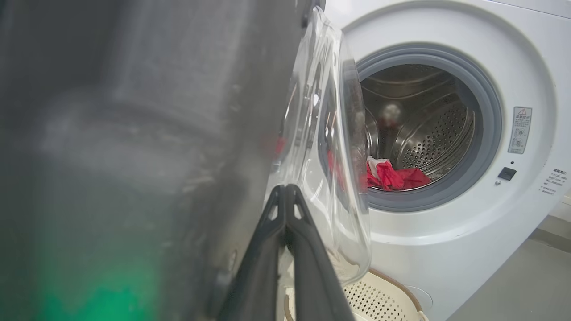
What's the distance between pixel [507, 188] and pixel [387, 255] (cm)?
28.0
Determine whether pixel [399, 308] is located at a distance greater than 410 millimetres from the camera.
Yes.
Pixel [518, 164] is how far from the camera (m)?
0.379
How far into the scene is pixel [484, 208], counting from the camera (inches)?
16.8
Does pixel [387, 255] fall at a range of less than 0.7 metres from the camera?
Yes.
